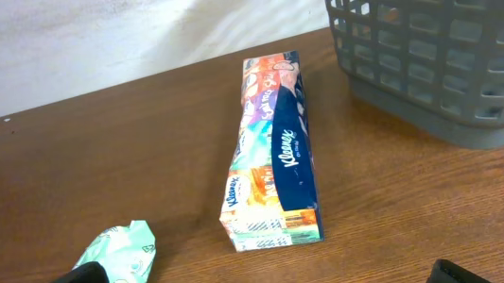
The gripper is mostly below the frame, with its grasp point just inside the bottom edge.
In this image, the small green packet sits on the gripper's left.
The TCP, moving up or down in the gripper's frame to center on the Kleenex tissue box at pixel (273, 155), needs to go 3 cm down.
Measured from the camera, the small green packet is 9 cm away.
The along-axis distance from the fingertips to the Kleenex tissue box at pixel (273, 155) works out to 17 cm.
